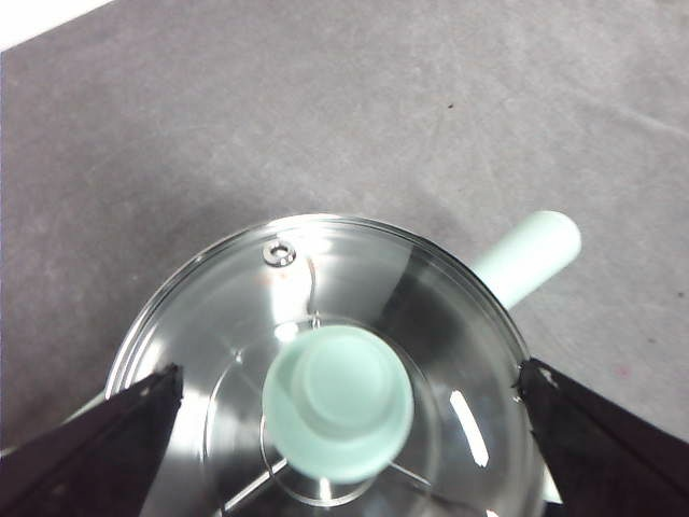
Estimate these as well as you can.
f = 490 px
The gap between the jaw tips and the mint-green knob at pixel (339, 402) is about 20 millimetres.
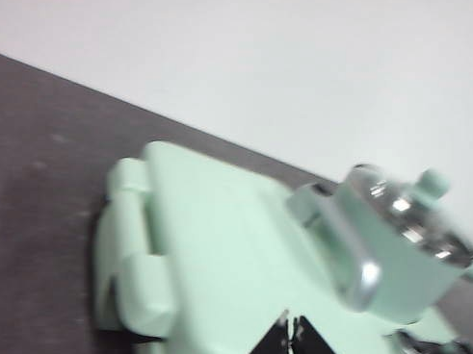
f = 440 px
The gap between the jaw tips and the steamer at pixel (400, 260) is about 292 millimetres.
